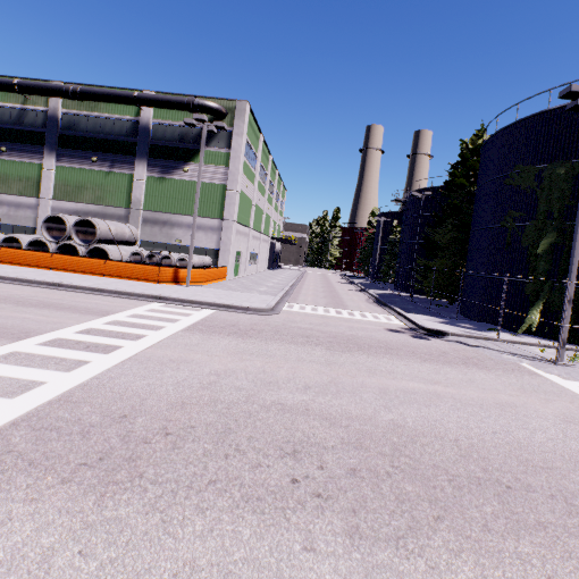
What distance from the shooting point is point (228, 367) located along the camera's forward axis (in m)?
9.22

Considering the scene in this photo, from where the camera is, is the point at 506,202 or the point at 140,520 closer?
the point at 140,520

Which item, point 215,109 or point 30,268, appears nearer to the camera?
point 30,268

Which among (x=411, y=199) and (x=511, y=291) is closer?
(x=511, y=291)

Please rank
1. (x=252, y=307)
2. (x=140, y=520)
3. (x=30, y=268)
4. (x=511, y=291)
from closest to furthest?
1. (x=140, y=520)
2. (x=252, y=307)
3. (x=511, y=291)
4. (x=30, y=268)

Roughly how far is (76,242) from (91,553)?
25.6 m

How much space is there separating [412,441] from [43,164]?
1436 inches

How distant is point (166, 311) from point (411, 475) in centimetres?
1219

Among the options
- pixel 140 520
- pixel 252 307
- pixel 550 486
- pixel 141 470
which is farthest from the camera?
pixel 252 307

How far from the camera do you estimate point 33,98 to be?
3092 centimetres

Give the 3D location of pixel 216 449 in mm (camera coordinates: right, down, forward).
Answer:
(-1068, 2329, 5531)

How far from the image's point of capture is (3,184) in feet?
104

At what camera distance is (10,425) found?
219 inches

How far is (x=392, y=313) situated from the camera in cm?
2241

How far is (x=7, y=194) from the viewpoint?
31.8m

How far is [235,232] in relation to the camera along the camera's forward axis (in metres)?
31.4

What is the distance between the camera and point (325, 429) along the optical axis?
21.3ft

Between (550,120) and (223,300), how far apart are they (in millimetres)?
19681

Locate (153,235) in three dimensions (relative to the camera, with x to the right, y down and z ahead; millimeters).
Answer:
(-11582, -4693, 31249)

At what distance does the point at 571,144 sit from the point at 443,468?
769 inches

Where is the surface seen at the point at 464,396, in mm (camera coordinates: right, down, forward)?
(4335, 2623, 9008)

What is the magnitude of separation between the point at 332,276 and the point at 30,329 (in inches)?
2177

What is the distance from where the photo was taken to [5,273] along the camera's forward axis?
1912cm
